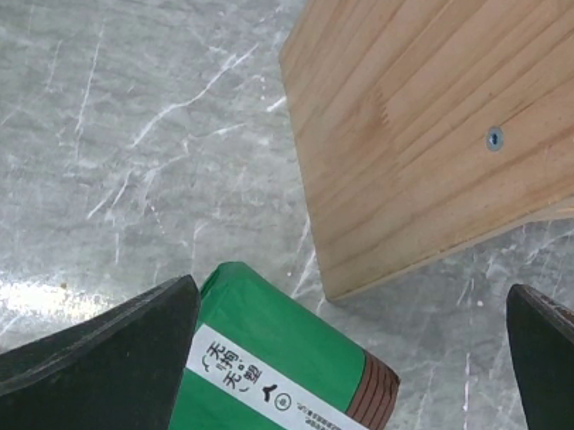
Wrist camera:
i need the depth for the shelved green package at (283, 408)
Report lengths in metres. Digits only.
0.257
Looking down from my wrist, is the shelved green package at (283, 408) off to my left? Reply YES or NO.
YES
